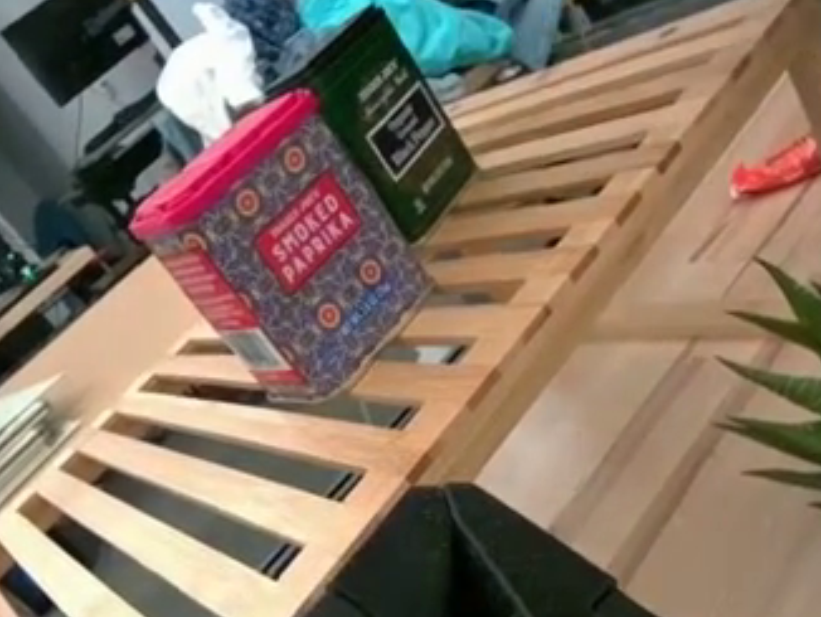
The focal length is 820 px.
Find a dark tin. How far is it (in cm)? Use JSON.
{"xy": [391, 101], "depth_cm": 32.6}
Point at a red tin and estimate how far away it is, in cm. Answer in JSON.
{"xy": [288, 245], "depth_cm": 26.2}
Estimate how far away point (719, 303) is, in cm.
47.8
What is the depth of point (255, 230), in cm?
25.6
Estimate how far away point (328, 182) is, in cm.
26.9
